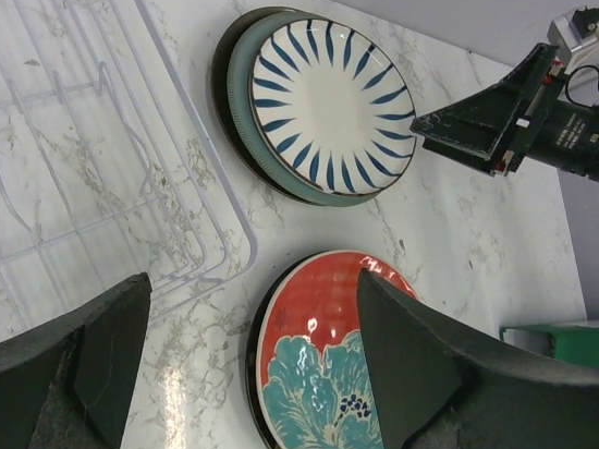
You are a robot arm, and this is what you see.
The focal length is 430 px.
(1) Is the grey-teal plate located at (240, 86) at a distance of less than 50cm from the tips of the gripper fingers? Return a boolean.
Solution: true
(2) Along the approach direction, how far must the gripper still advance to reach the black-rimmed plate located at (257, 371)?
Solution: The black-rimmed plate located at (257, 371) is 5.6cm ahead.
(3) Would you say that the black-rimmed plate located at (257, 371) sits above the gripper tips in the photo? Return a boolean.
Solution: False.
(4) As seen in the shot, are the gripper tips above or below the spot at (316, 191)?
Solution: In the shot, the gripper tips are below the spot at (316, 191).
